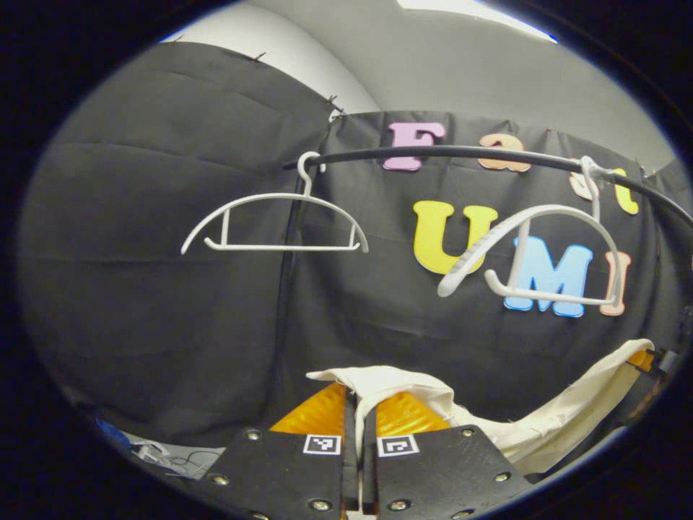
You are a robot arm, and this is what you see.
How distant is the rail located at 473,154 from the spot at 302,241 in meters? 0.917
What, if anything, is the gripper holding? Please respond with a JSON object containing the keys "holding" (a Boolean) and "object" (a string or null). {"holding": true, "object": "off-white cloth"}
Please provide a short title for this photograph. Robot Gripper Facing a Clothes Rail
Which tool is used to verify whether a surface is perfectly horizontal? A spirit level
how far the spot at 431,373 from the spot at 400,422
Report lengths in meters. 0.823
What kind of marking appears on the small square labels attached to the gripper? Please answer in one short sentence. The labels bear black-and-white square patterns resembling fiducial markers.
